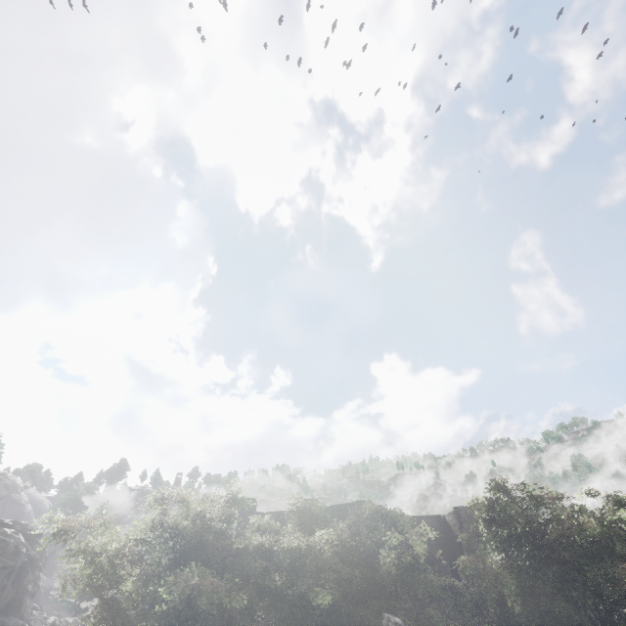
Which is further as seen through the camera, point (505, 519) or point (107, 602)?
point (505, 519)

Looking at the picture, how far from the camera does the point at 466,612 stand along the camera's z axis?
16.1m

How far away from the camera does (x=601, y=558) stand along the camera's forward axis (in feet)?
43.7

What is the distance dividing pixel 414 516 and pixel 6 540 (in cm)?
3249

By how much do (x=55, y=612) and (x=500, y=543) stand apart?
163 ft

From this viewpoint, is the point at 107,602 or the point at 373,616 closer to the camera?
the point at 107,602

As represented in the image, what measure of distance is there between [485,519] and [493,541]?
1024mm

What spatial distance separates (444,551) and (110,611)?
2974 centimetres

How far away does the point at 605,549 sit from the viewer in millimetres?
14062

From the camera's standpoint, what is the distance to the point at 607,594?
14.1m

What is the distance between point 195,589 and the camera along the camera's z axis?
33.3ft

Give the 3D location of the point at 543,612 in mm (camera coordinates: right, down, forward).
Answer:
(11327, 14741, 15391)

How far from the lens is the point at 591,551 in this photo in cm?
1427

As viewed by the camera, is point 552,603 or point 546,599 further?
point 552,603

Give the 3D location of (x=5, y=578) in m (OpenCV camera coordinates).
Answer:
(-16.55, 14.29, 16.84)

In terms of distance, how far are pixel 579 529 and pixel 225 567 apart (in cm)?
1507

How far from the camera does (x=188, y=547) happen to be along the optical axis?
13.1 m

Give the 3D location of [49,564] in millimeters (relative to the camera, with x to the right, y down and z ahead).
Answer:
(-39346, 37594, 46719)

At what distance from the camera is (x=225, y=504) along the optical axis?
14281mm

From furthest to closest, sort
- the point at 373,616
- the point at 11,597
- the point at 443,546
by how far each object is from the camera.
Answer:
the point at 443,546 → the point at 11,597 → the point at 373,616

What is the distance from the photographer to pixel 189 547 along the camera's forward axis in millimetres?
13352

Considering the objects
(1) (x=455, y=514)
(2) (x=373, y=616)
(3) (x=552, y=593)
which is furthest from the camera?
(1) (x=455, y=514)

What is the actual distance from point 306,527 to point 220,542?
5.17m
